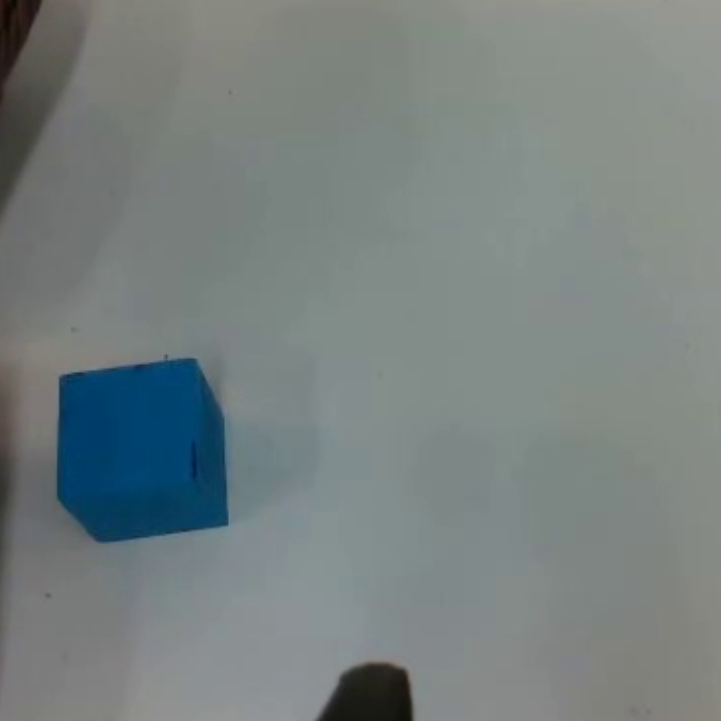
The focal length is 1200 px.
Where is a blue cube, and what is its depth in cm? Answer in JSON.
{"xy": [140, 448], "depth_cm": 42.3}
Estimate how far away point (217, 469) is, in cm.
45.8
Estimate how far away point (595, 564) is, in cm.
45.0
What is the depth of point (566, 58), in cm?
55.8
